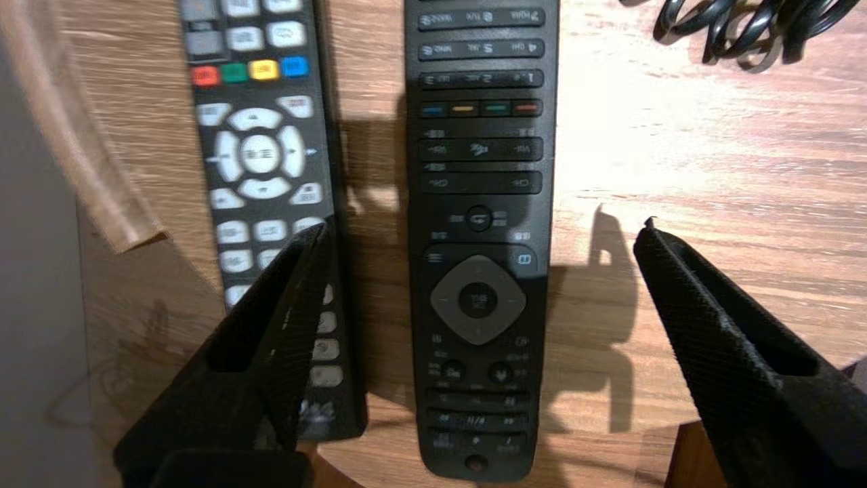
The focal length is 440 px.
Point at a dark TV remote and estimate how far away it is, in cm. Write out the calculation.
Pixel: (257, 53)
Endpoints: (214, 224), (344, 209)
Size in the image = sqrt((344 - 214)^2 + (224 - 209)^2) = 131 px
Physical size: about 4.7 cm
Distance = focal length * physical size / size in the image = 440 * 4.7 / 131 = 15.8 cm
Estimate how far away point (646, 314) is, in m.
0.163
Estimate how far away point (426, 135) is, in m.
0.142
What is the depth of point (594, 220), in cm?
15.9
